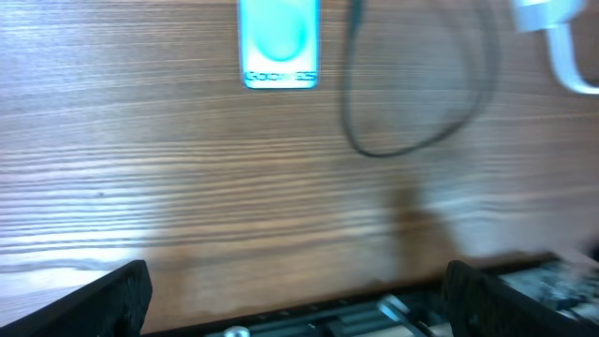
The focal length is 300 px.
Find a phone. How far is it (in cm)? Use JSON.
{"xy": [279, 22], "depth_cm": 26.8}
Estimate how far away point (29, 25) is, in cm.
23.8
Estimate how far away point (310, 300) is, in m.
0.395
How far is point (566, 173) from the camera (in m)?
0.414
